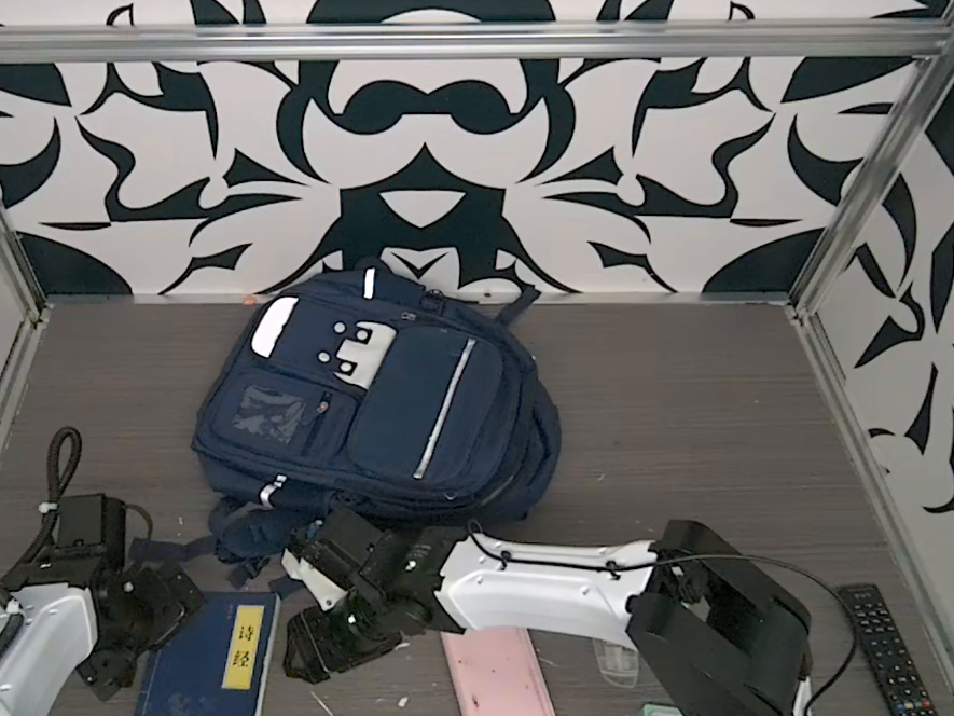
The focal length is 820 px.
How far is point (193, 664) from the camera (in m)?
0.876
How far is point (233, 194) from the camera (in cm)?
114.3
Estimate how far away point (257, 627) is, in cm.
89.8
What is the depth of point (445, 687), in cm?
87.1
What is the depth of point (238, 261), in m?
1.236
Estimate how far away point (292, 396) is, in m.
1.075
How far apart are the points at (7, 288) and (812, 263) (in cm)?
121.4
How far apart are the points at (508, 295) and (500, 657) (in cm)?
60.3
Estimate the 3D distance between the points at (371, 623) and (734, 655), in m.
0.339
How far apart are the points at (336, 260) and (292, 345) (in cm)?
18.1
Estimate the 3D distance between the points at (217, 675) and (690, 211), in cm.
90.7
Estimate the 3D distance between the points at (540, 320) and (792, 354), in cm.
37.7
